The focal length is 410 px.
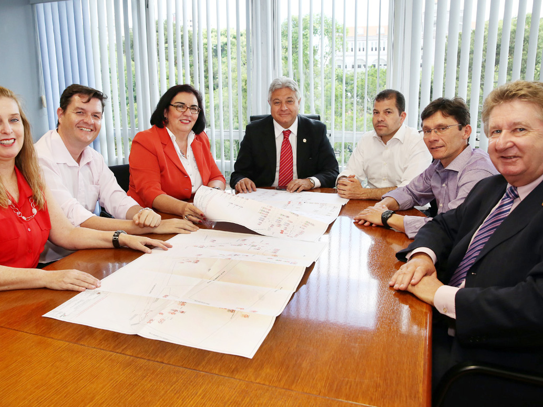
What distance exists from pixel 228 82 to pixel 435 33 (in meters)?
1.90

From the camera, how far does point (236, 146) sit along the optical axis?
4.20 meters

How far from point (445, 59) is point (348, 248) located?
8.59 feet

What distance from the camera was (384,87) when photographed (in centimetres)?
360

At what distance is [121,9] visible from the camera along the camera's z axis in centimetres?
425

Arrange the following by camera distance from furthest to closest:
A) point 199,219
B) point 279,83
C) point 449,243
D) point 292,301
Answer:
point 279,83 > point 199,219 > point 449,243 > point 292,301

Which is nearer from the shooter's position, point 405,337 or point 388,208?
point 405,337

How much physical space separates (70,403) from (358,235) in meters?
1.17

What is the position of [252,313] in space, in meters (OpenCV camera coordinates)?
(-0.04, 0.25, 0.93)

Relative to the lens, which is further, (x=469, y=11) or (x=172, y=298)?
(x=469, y=11)

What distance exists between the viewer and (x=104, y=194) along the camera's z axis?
221 centimetres

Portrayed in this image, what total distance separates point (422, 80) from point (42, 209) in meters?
3.06

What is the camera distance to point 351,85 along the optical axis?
12.0ft

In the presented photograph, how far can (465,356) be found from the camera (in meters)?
1.13

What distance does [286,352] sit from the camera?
2.62 feet

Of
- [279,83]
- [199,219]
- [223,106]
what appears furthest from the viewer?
[223,106]

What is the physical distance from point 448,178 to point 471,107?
173cm

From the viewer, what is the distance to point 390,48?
138 inches

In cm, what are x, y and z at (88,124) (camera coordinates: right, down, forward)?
(-95, -41, 213)

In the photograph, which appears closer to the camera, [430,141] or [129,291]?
[129,291]

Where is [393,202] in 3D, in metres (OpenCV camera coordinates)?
(0.60, 0.00, 2.03)

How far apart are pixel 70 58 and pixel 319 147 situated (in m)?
3.21

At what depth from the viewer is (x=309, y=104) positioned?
382 cm
